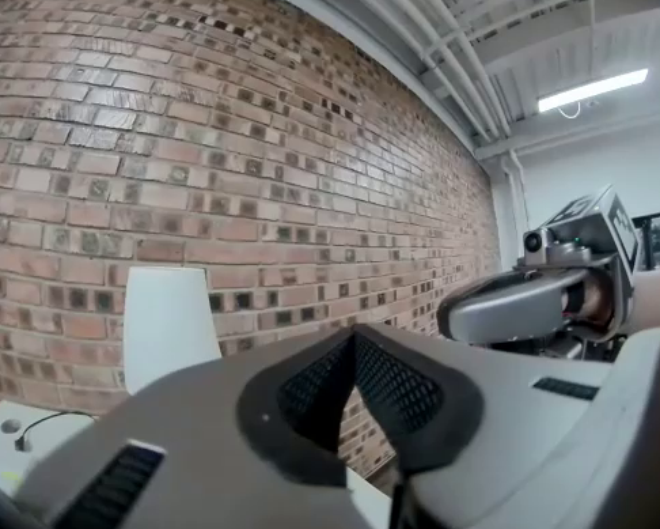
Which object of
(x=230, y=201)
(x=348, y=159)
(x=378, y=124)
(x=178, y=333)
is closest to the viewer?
(x=178, y=333)

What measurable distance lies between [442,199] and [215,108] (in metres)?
1.34

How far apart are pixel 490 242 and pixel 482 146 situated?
1233 millimetres

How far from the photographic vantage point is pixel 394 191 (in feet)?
2.91

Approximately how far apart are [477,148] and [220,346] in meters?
3.01

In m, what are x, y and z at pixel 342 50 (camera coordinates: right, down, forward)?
(0.043, -1.063, 0.689)

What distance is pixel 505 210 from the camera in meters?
2.24

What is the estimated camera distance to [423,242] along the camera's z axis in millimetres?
1031

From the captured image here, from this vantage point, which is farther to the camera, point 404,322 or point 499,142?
point 499,142

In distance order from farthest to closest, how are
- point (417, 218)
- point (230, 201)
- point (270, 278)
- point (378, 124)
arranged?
point (417, 218) → point (378, 124) → point (270, 278) → point (230, 201)

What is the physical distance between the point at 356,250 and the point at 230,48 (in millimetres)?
848

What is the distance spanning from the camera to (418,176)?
103.5 centimetres

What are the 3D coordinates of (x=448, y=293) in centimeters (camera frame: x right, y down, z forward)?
(77.0, 21.0, 122.9)

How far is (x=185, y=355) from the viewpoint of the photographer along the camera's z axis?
257mm

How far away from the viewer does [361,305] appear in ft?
2.50

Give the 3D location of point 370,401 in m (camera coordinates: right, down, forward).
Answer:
(0.019, 0.070, 0.096)

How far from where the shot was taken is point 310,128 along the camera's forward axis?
613 millimetres

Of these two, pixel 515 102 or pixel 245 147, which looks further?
pixel 515 102

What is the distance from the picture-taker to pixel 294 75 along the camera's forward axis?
0.56 meters

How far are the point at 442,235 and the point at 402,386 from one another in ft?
4.32

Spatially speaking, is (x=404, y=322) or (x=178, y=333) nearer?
(x=178, y=333)

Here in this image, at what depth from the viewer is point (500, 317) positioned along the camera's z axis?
91 mm

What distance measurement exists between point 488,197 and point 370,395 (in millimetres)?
3029
